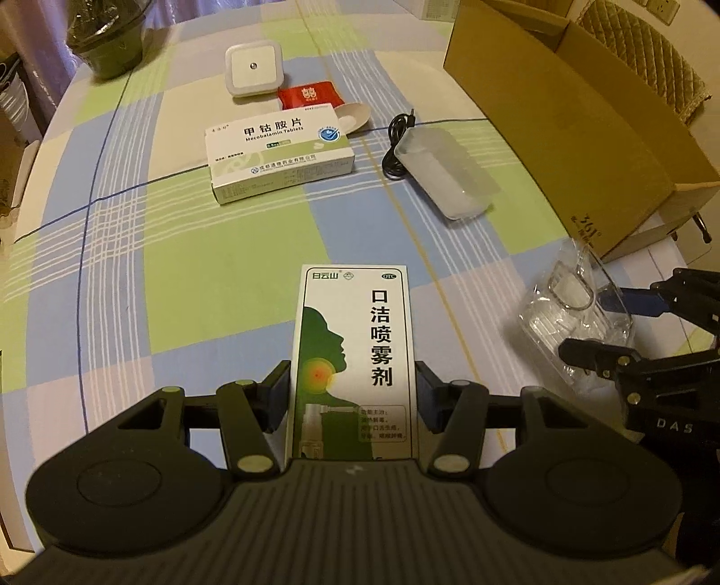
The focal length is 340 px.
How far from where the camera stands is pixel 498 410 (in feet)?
0.304

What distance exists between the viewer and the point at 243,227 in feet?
0.839

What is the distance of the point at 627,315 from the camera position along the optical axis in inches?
6.86

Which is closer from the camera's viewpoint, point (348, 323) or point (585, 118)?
point (348, 323)

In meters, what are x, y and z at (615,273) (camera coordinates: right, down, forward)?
(0.269, -0.015, 0.270)

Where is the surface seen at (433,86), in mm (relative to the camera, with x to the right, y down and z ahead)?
(99, -255, 363)

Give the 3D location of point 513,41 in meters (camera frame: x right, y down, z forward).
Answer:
(0.162, -0.251, 0.246)

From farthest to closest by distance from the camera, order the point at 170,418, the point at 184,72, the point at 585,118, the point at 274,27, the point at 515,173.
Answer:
the point at 274,27
the point at 184,72
the point at 515,173
the point at 585,118
the point at 170,418

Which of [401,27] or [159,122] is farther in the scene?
[401,27]

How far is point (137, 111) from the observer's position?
1.028 feet

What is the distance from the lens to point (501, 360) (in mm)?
226

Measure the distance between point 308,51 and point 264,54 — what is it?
0.114 m

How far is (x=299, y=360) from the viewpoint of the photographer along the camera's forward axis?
144 mm

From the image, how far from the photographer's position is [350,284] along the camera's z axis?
0.165 meters

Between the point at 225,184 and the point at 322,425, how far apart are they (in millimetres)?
199

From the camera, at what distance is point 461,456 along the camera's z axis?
0.204 feet

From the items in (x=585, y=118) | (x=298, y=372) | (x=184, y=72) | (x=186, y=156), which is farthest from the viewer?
(x=184, y=72)

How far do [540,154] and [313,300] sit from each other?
0.281 metres

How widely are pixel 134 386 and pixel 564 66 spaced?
432mm

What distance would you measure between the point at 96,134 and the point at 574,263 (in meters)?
0.511

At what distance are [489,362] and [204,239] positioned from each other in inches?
9.34

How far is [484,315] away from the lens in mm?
240
